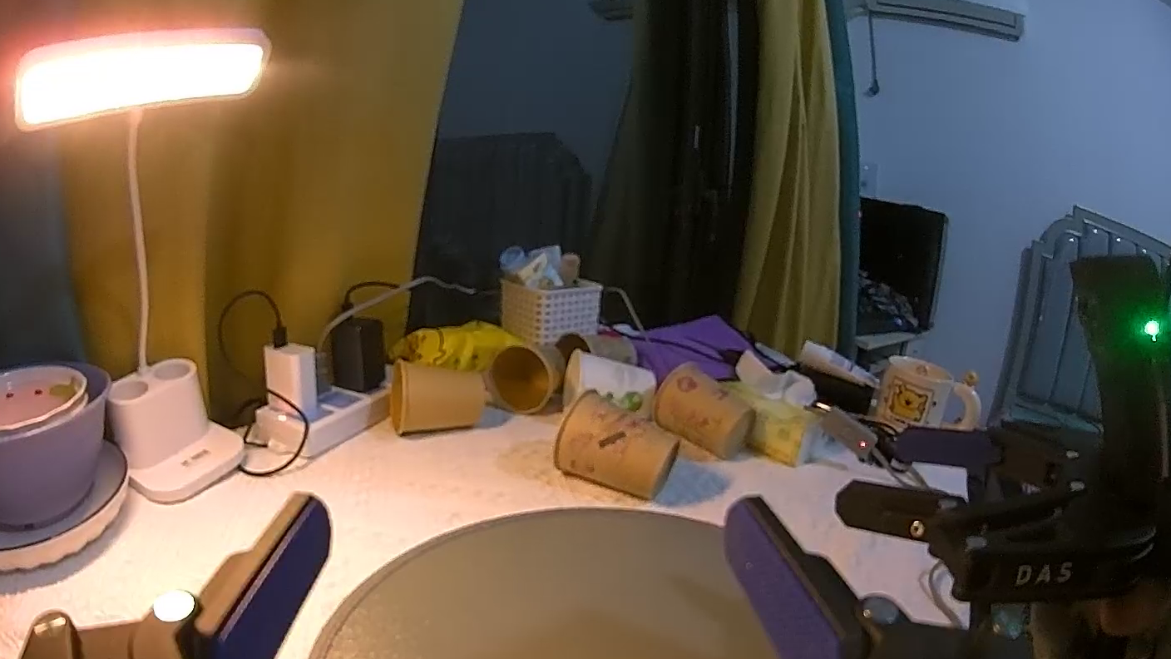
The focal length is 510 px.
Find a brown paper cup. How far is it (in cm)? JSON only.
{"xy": [607, 446], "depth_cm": 37.3}
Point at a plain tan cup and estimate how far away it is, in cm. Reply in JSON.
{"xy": [524, 374], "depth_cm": 53.6}
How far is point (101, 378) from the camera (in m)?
0.278
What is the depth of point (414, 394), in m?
0.439
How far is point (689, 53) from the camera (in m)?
1.030
